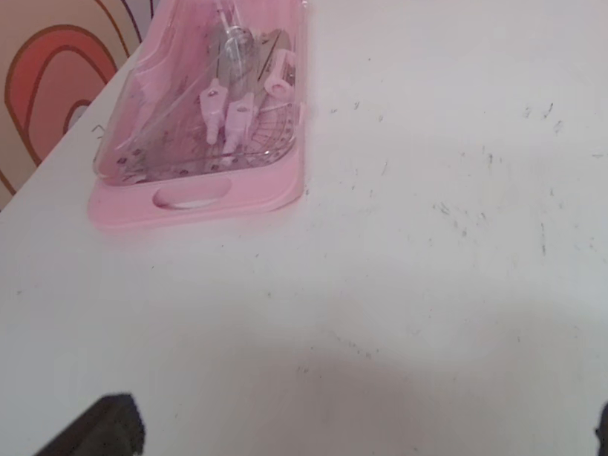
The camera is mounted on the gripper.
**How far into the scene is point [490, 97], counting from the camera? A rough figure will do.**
26 cm

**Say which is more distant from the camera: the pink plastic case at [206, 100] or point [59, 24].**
point [59, 24]

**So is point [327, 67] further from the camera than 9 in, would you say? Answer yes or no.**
yes

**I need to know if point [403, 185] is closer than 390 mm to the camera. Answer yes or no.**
yes

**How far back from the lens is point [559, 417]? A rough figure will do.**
17 cm

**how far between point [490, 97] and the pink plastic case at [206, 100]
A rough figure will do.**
16 cm

